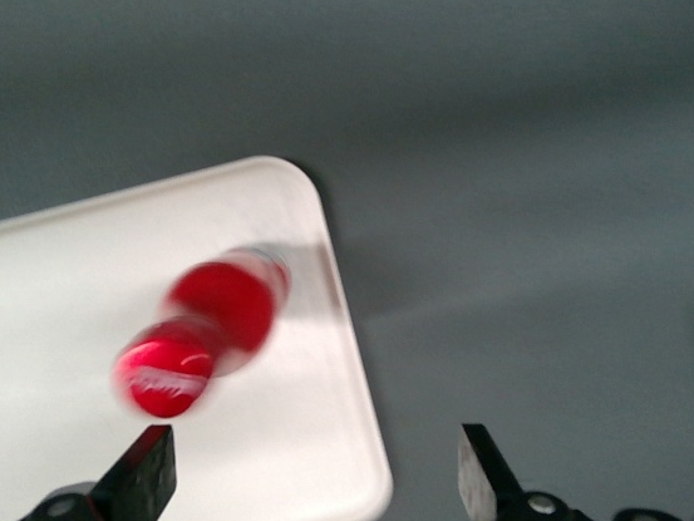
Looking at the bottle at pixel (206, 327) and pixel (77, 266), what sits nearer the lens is the bottle at pixel (206, 327).
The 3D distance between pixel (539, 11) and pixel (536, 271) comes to 6.7 inches.
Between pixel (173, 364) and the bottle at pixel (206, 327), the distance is 0.9 inches.
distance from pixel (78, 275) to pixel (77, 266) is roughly 0.2 inches
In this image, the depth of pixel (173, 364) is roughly 6.7 inches.
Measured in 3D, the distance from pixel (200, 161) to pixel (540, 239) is 9.1 inches.
